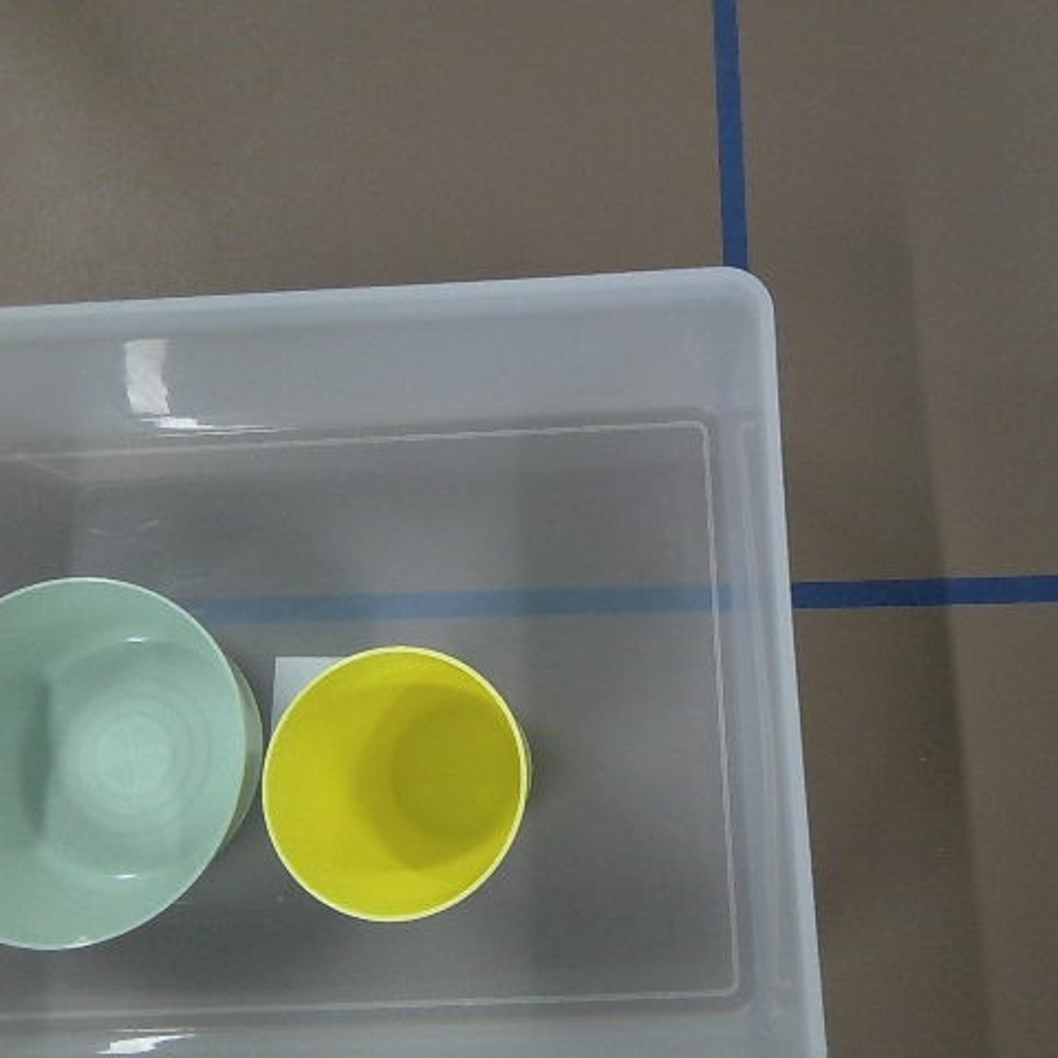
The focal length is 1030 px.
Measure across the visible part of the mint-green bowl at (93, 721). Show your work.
True span ≈ 11.9 cm
Opposite edges: (95, 578), (95, 942)
Apparent span = 942 − 578 = 364 px
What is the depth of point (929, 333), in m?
0.40
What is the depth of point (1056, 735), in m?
0.37
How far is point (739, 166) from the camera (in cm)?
41.9
